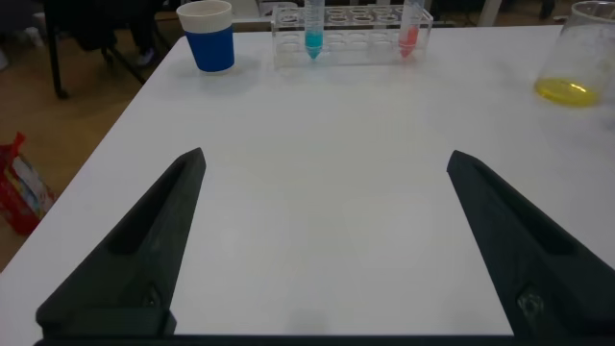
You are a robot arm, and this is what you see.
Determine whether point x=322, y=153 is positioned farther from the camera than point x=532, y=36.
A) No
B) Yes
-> A)
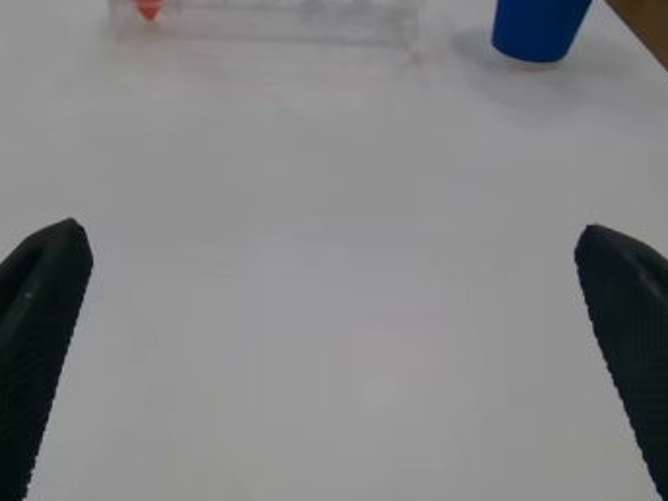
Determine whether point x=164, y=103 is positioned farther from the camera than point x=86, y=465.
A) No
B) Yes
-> B)
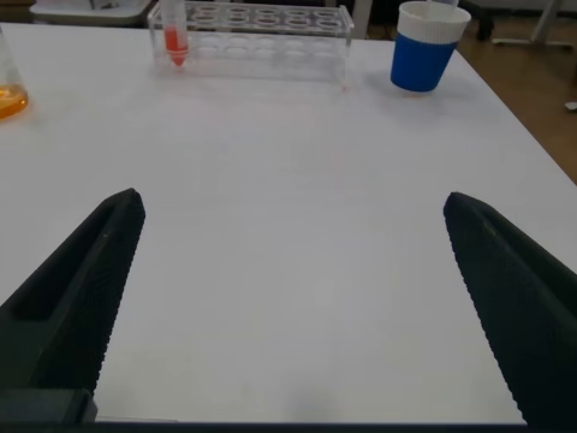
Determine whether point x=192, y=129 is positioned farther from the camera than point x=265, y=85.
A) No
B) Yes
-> A)
